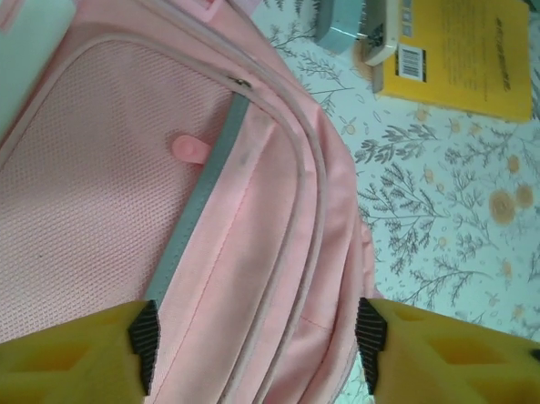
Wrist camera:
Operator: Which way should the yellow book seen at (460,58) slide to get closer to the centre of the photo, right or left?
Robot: Left
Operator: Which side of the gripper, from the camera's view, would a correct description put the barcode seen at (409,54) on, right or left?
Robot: Right
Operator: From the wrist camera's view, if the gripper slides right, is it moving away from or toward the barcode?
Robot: Toward
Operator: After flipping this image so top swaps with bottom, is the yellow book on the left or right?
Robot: Right
